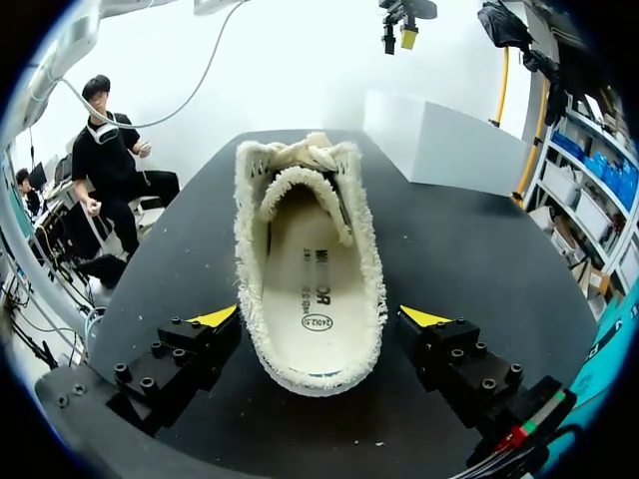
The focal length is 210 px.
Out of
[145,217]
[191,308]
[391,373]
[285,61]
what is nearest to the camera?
[391,373]

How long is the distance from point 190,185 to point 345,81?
1211mm

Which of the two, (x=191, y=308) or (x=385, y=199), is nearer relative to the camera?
(x=191, y=308)

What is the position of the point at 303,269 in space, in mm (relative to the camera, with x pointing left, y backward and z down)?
(11, -134, 21)

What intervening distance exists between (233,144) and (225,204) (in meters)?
0.324

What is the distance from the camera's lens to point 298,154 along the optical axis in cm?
18.0

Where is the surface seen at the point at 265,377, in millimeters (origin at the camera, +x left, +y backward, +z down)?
(35, -109, 89)

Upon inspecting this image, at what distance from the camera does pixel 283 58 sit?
0.917 meters

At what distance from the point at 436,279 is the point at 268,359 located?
16.0 centimetres

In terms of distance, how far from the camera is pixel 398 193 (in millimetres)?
292

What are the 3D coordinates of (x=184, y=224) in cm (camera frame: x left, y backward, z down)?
(17.1, -22.4, -1.6)

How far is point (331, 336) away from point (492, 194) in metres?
0.448

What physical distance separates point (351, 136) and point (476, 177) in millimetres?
349

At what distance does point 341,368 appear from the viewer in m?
0.085

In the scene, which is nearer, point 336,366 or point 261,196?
point 336,366

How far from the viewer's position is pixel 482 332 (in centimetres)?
12.5

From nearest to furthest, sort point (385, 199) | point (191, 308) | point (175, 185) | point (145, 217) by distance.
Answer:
point (191, 308), point (385, 199), point (175, 185), point (145, 217)

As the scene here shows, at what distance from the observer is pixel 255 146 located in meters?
0.119

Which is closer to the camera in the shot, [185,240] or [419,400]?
[419,400]

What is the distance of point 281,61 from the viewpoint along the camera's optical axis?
932 millimetres

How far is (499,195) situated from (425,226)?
292mm

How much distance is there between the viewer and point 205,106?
1073 millimetres

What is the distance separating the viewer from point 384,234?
0.720 feet
